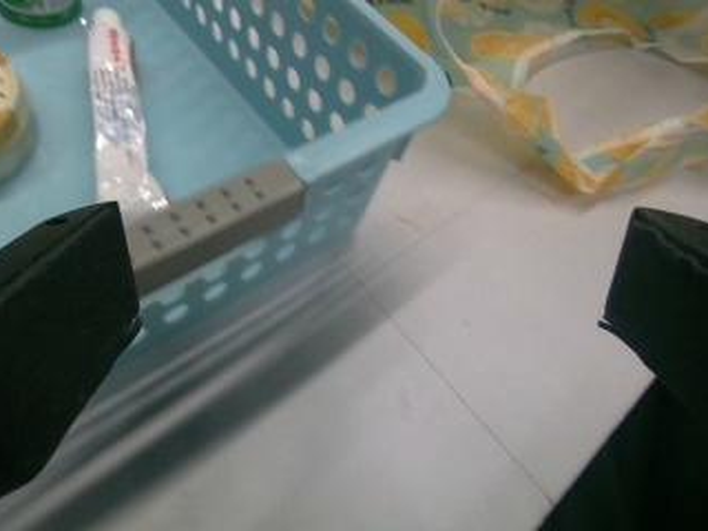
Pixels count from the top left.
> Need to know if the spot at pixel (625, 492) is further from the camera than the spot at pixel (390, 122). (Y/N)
Y.
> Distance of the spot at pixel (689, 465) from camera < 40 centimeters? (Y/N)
Y.
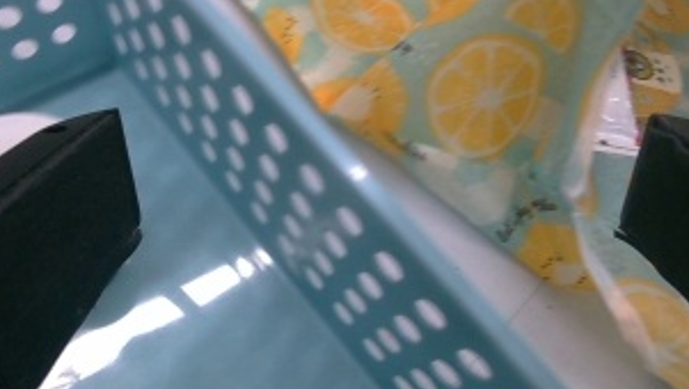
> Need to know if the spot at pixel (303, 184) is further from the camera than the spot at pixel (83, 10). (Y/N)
N.
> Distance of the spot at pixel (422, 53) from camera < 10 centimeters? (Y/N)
N.
